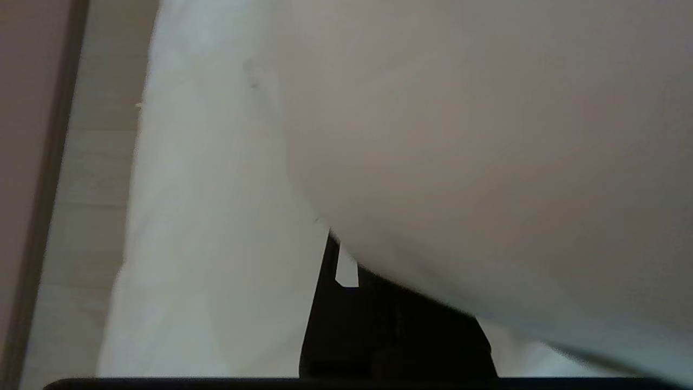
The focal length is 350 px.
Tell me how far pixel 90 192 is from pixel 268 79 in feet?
2.91

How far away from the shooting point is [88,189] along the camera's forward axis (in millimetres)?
852

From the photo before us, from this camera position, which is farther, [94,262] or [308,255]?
[94,262]

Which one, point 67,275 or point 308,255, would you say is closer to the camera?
point 308,255

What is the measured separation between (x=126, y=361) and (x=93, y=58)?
100.3 centimetres

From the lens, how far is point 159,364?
18.2 cm

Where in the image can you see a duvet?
(461,136)

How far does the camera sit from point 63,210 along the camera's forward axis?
33.63 inches

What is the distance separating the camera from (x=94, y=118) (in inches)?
34.58

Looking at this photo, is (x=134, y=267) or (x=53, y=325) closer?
(x=134, y=267)

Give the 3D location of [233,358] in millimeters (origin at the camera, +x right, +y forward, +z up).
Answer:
(-56, 168, -78)

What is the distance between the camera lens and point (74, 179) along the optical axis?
0.86 metres

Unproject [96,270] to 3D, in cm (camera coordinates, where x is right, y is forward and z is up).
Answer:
(-60.2, 82.0, -17.3)

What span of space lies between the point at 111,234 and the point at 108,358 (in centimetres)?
74.2

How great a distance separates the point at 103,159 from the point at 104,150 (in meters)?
0.02

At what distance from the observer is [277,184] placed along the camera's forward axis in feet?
0.58

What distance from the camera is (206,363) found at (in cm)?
17.3

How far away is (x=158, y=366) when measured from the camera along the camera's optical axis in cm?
18.3
